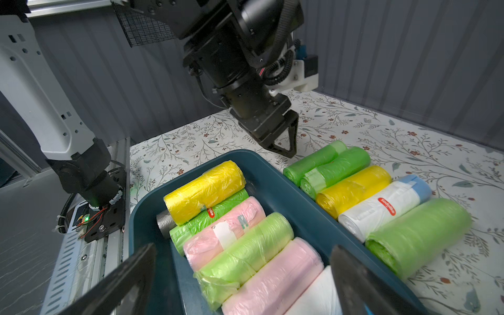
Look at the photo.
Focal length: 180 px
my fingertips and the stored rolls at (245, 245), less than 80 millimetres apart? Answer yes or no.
No.
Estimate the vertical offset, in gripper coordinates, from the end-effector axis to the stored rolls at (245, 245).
Down 121 millimetres.
